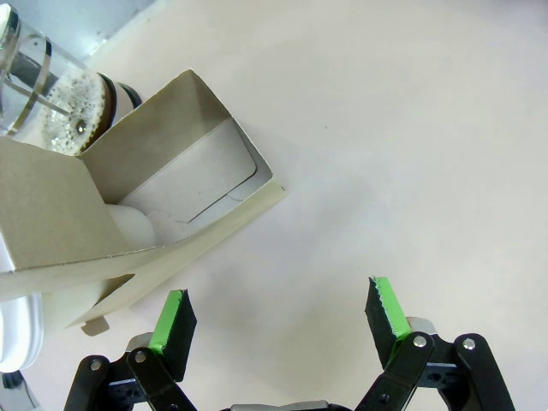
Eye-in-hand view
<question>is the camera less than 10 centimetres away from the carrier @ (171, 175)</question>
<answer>no</answer>
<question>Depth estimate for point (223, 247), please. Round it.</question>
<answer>approximately 25 centimetres</answer>
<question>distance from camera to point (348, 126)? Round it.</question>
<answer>approximately 24 centimetres</answer>
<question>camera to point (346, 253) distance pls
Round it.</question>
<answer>approximately 23 centimetres</answer>
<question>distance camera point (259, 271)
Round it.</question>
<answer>approximately 24 centimetres</answer>
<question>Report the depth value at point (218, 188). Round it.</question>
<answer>approximately 25 centimetres</answer>
